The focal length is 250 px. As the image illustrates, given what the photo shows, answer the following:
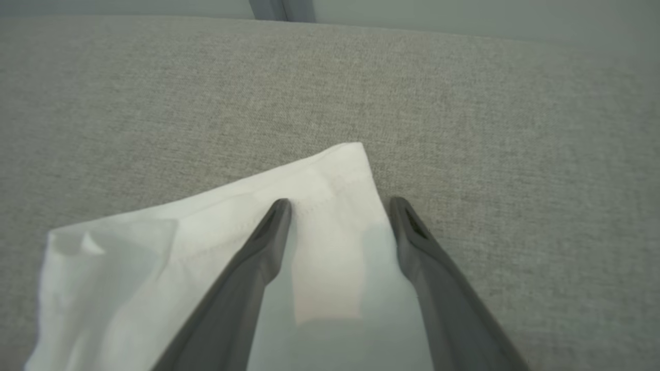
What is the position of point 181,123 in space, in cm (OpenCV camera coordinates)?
(-7.8, -3.2, 13.3)

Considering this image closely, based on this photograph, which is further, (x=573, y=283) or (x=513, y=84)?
(x=513, y=84)

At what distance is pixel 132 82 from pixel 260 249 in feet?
0.465

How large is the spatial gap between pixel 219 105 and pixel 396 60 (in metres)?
0.103

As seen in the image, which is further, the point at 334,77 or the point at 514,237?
the point at 334,77

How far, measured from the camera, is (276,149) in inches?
4.92

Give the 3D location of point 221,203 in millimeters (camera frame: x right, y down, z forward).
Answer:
(-48, 9, 114)

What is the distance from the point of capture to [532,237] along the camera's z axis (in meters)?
0.106

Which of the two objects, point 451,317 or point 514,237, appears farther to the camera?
point 514,237

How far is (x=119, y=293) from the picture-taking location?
10.4 cm

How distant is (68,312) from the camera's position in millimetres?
98

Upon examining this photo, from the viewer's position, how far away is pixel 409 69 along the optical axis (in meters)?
0.143

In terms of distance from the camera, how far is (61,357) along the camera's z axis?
91 mm

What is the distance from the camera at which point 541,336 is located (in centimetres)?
9.4

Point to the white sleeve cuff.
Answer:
(330, 175)

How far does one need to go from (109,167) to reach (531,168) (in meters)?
0.205

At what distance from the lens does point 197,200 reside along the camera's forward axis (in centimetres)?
11.6

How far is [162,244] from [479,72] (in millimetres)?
182
